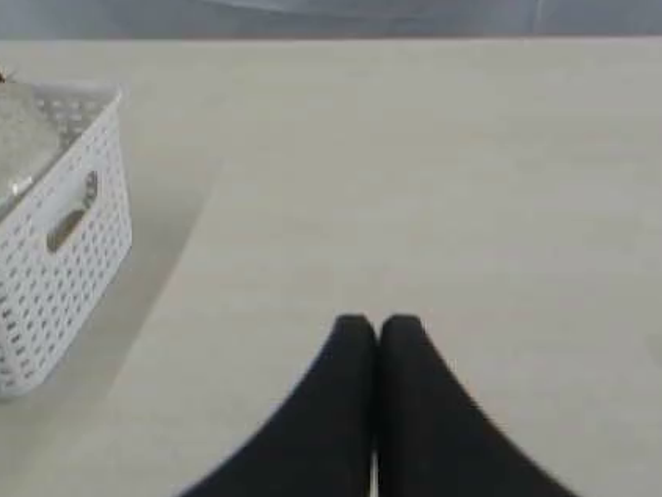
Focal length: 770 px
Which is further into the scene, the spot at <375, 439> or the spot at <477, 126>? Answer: spot at <477, 126>
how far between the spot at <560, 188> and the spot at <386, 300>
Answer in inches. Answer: 5.7
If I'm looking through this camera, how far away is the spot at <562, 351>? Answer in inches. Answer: 14.5
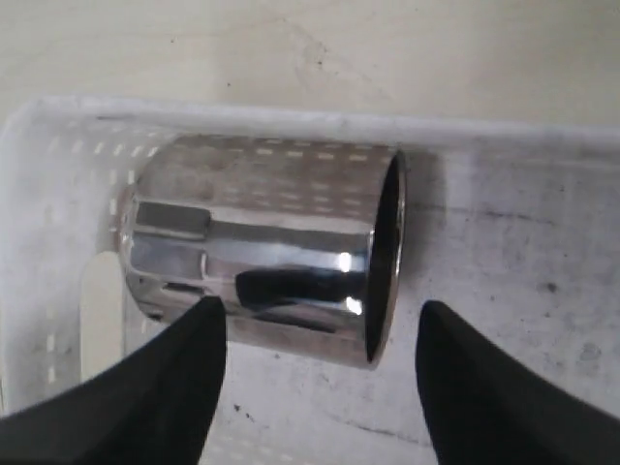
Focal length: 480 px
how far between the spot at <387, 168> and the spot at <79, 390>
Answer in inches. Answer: 3.7
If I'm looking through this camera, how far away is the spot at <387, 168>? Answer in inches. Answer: 5.3
